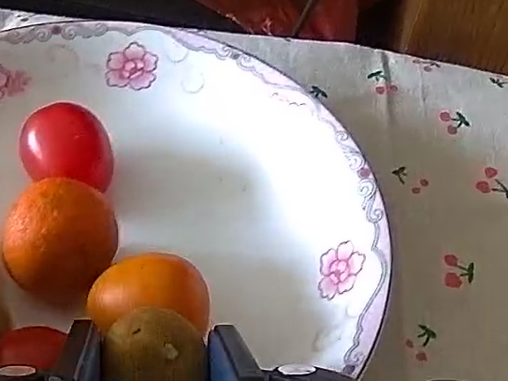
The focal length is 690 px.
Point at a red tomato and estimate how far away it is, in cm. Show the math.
Pixel: (65, 146)
Edges: (19, 135), (113, 152)
Apparent size = √((113 - 19)² + (152 - 135)²) = 96 px
True size ≈ 3.2 cm
Depth = focal length · true size / apparent size = 690 · 3.2 / 96 = 23.0 cm
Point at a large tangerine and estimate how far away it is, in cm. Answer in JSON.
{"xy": [61, 237], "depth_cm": 19.0}
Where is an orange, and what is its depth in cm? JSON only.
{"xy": [150, 291], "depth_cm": 15.7}
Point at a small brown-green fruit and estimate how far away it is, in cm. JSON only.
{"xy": [154, 361], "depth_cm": 14.2}
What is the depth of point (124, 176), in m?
0.241
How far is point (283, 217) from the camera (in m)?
0.222
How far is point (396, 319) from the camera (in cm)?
20.8
